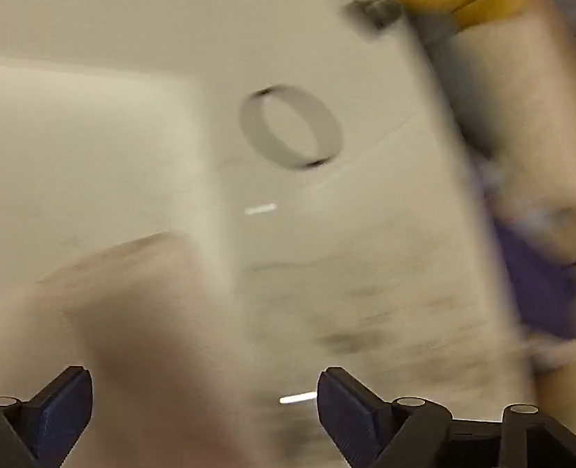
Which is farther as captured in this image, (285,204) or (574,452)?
(285,204)

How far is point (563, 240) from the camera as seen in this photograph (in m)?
1.150

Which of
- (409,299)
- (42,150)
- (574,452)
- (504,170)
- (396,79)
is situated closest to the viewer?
(574,452)

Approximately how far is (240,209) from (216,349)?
7.0cm

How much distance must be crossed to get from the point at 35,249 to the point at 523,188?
1132 millimetres

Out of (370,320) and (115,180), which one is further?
(370,320)

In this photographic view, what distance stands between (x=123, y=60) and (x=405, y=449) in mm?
220

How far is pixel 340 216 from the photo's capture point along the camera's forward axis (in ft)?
0.960

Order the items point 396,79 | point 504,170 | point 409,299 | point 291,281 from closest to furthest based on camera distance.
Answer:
point 291,281 < point 409,299 < point 396,79 < point 504,170

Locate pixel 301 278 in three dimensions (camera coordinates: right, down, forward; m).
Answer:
(0.007, 0.022, 0.257)

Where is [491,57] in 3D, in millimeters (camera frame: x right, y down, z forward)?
(528, -445, 1200)

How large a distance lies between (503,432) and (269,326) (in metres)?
0.153

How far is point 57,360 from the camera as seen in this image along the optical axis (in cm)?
16.8

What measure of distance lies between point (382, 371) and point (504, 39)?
1.216 meters

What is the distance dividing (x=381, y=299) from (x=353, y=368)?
0.159ft

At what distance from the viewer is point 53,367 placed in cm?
16.6

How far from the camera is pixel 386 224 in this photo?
12.46 inches

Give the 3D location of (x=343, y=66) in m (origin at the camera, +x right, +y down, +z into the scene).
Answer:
(0.042, -0.119, 0.357)

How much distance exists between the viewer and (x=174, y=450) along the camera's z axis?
183mm

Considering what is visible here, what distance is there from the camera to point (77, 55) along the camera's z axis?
0.724 feet

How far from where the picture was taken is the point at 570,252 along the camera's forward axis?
3.769 feet

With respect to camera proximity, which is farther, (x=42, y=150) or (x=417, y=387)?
(x=417, y=387)

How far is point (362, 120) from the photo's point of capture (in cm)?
34.4
